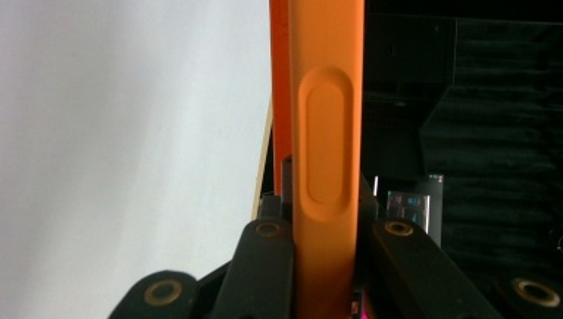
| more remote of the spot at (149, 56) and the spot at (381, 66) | spot at (381, 66) |
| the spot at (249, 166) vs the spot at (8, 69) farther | spot at (249, 166) |
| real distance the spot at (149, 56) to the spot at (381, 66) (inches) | 59 |
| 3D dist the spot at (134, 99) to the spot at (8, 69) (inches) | 3 |
